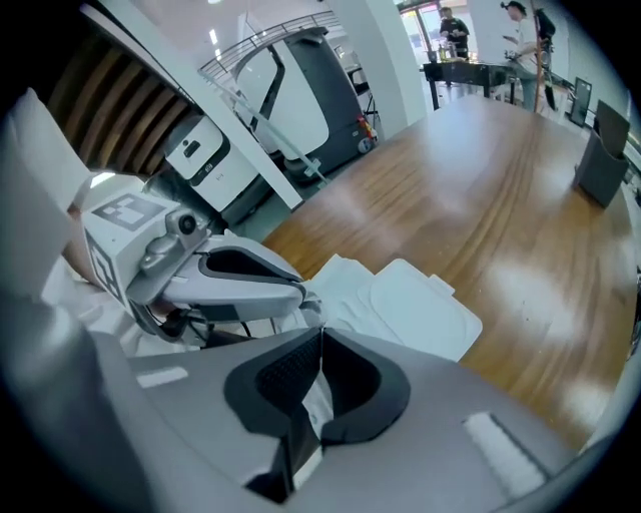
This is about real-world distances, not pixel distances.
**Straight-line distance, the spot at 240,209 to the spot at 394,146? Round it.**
145 cm

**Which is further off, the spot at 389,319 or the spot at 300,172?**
the spot at 300,172

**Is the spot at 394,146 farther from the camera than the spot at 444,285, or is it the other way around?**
the spot at 394,146

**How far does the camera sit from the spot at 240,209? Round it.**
134 cm

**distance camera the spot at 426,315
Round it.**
10 cm

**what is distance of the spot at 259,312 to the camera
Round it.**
10 cm

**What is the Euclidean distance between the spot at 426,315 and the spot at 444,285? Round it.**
3 cm

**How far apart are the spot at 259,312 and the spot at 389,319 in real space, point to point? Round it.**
10 cm

